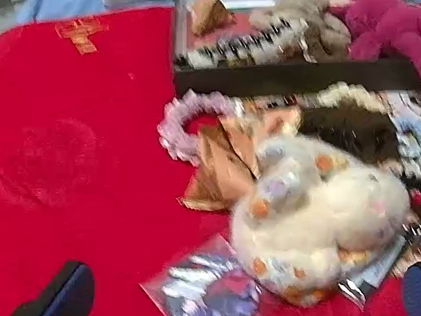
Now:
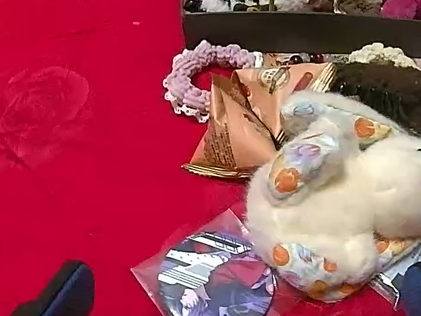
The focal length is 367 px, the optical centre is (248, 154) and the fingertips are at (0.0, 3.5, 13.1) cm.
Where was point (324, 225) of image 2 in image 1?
[293, 242]
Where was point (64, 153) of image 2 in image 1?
[77, 195]
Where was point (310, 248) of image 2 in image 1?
[282, 260]
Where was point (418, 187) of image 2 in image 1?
[368, 208]
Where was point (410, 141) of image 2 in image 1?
[363, 171]
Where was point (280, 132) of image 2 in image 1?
[257, 170]
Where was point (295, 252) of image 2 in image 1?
[271, 264]
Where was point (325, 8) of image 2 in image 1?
[297, 55]
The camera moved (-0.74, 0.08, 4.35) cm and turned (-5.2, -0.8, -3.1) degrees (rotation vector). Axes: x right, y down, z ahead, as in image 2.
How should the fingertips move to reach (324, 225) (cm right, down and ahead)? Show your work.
Same point in image 1: (293, 242)
Lens distortion: small
Corrected for the turn = (293, 242) rotated by (5.2, 0.8, 3.1) degrees = (294, 210)
Parallax in x = 294 - 324 = -30 px
Pixels from centre = 294 - 248 = 46 px
Depth = (focal length · move right - pixels from centre · move ahead) / parallax = (367 · (-0.74) - 46 · 4.35) / (-30) = (-271.58 - 200.1) / (-30) = -471.68 / (-30) = 15.7 cm
Right of the camera = (x - centre x) · depth / focal length = (324 - 248) · 15.7 / 367 = 3.3 cm
Down from the camera = (y - centre y) · depth / focal length = (225 - 154) · 15.7 / 367 = 3.0 cm
From the fingertips = (right, down, depth) - fingertips = (3.3, 3.0, 15.7) - (0.0, 3.5, 13.1) = (3.3, -0.5, 2.6) cm
Would the fingertips close on that exact spot? no
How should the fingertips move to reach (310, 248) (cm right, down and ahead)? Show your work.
Same point in image 1: (282, 260)
Lens distortion: small
Corrected for the turn = (282, 260) rotated by (5.2, 0.8, 3.1) degrees = (282, 227)
Parallax in x = 282 - 310 = -28 px
Pixels from centre = 282 - 248 = 34 px
Depth = (focal length · move right - pixels from centre · move ahead) / parallax = (367 · (-0.74) - 34 · 4.35) / (-28) = (-271.58 - 147.9) / (-28) = -419.48 / (-28) = 15.0 cm
Right of the camera ≈ 2.6 cm
Down from the camera ≈ 4.0 cm
From the fingertips = (right, down, depth) - fingertips = (2.6, 4.0, 15.0) - (0.0, 3.5, 13.1) = (2.6, 0.5, 1.9) cm
Would the fingertips close on that exact spot? no
